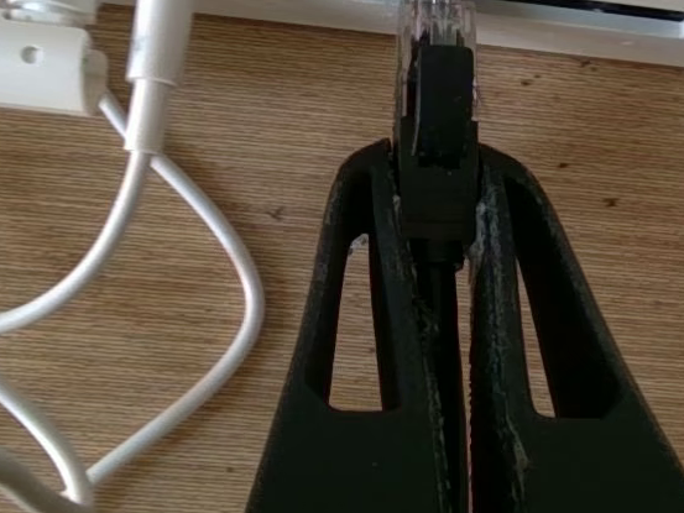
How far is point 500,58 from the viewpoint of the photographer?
0.167 metres

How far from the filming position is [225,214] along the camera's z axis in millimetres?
165

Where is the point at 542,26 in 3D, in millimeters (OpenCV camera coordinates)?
(38, -44, 149)

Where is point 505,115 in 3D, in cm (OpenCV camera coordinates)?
(3.4, -3.0, 16.7)

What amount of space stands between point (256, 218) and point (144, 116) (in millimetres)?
35

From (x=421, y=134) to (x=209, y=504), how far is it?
0.092 meters

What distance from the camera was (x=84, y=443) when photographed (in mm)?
164

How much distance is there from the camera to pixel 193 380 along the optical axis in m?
0.165

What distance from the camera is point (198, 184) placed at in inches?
6.51

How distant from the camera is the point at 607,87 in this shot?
16.8cm

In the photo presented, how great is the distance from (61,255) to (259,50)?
0.058 metres

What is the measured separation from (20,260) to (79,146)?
0.026m

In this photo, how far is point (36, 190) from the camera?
165mm

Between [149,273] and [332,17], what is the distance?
2.51 inches

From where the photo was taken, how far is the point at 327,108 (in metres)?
0.166

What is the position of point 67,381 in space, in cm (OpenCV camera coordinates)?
(-5.5, 2.5, 16.4)

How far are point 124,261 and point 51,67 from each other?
0.044 metres

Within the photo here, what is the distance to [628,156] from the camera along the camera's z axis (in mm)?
168
